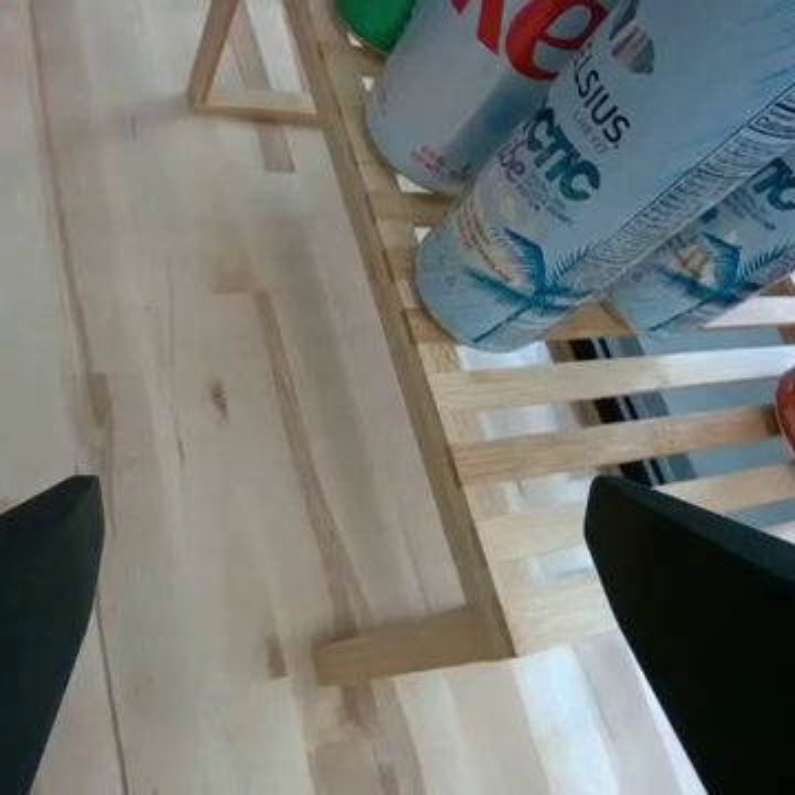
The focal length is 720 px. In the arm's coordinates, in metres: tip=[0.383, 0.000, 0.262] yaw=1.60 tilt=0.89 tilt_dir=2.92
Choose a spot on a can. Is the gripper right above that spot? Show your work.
Can: pixel (701, 85)
Spot straight below the gripper: (150, 686)
Error right in the picture ≈ 0.079 m
Error up in the picture ≈ 0.103 m
Picture right, in the arm's axes = (cos(yaw), sin(yaw)) = (cos(1.60), sin(1.60)) = (-0.029, 1.000)
Picture up, in the arm's axes = (-sin(yaw), cos(yaw)) = (-1.000, -0.029)
Move = error right · picture right + error up · picture up = 0.079 · (-0.029, 1.000) + 0.103 · (-1.000, -0.029) = (-0.105, 0.076) m
Goal = tip + move = (0.383, 0.000) + (-0.105, 0.076) = (0.278, 0.076) m
Length of the move = √((-0.105)² + 0.076²) = 0.130 m
Lined up (within 0.02 m)? 0.130 ≥ 0.02, so no
